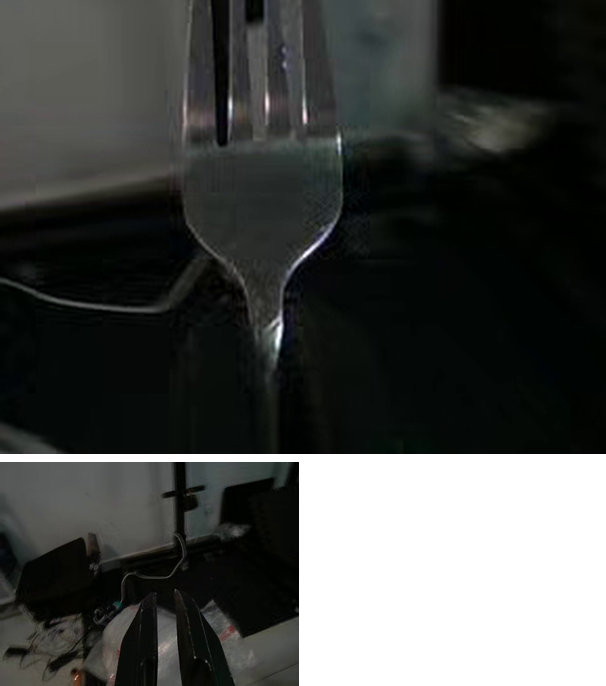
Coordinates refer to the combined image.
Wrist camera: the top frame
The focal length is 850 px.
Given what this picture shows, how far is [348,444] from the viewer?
0.078 meters

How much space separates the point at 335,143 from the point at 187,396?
42 millimetres

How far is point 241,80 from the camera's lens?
0.126 meters

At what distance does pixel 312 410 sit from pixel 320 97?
54 millimetres

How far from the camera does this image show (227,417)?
83mm

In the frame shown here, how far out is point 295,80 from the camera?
12.4 centimetres

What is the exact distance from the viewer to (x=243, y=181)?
116mm

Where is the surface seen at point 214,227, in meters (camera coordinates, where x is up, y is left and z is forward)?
(0.000, 0.012, 0.114)

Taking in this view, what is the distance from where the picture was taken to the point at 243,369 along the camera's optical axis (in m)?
0.088

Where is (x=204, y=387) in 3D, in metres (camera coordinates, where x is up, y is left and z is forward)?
(-0.016, 0.010, 0.086)

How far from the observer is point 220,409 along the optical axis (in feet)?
0.275

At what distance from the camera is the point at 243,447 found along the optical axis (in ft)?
0.262

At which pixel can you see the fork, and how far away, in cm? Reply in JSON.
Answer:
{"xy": [264, 145], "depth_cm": 11.8}
